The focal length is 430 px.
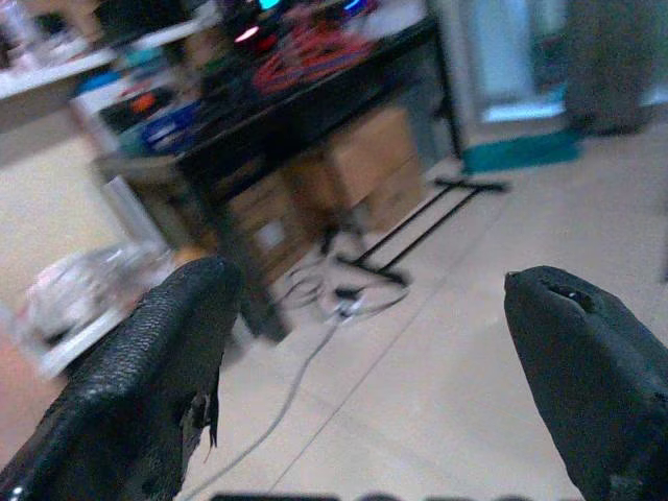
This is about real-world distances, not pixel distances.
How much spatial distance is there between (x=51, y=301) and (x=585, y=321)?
1.589 meters

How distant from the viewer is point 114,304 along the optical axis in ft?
4.055

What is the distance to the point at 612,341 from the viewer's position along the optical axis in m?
0.068

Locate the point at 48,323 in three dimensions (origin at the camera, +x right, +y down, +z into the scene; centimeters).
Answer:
(-91.4, 23.2, 134.0)

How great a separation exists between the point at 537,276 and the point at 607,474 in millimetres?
39

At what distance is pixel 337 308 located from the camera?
4.495 feet

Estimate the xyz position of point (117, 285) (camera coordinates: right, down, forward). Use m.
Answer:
(-0.630, 0.103, 1.214)

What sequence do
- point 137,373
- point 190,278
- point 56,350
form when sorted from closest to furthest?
point 137,373 → point 190,278 → point 56,350

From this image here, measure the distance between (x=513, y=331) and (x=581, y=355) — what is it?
3.1cm

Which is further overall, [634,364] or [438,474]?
[438,474]

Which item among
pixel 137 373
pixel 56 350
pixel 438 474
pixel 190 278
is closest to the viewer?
pixel 137 373

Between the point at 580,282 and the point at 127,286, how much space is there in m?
1.270

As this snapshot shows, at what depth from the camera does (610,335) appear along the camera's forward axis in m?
0.068

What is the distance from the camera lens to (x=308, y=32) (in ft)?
3.944

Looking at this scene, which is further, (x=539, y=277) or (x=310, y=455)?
(x=310, y=455)

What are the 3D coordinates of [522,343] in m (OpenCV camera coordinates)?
(0.041, 0.021, 0.095)

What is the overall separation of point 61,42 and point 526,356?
178.5 centimetres

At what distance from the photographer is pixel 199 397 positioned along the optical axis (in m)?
0.073

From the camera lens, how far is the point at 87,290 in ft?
4.479

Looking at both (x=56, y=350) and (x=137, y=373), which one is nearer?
(x=137, y=373)

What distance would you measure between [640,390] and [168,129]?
152.1 centimetres

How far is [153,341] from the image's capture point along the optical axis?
0.211 ft

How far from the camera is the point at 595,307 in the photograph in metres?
0.075
